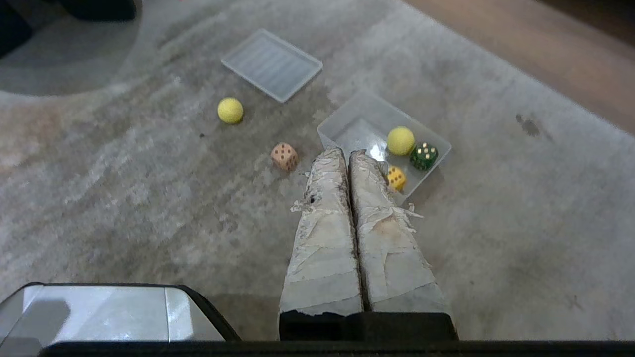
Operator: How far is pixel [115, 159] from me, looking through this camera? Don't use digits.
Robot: eight hundred forty-six millimetres
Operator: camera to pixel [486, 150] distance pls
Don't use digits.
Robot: seven hundred ninety-nine millimetres
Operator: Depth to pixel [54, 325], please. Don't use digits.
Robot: four hundred thirty millimetres
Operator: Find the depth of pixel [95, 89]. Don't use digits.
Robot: nine hundred sixty-eight millimetres
